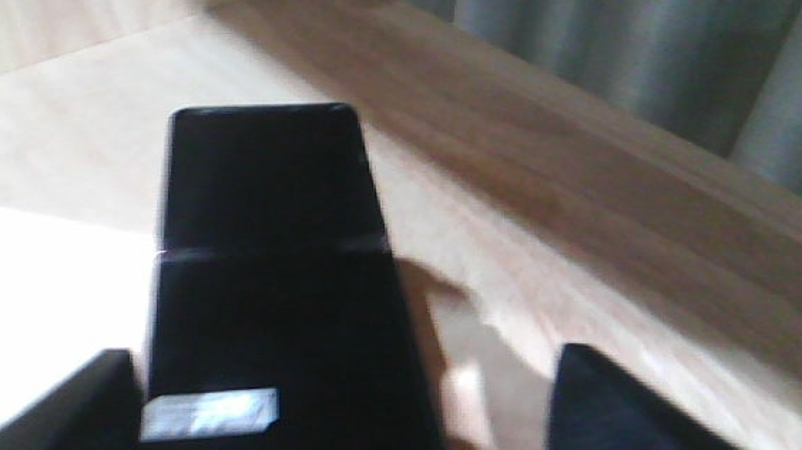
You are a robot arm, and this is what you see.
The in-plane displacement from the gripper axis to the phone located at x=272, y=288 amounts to 2.3 cm left and 3.1 cm down.
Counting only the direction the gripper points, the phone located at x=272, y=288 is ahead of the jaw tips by 10.2 cm.
